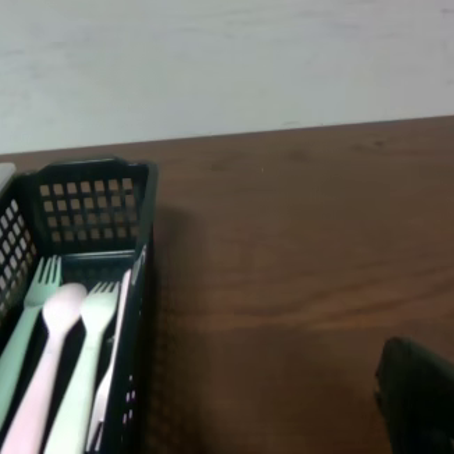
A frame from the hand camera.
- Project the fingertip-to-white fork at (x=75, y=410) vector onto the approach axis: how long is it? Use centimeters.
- about 11.4 cm
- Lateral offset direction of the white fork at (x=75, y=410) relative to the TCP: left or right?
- left
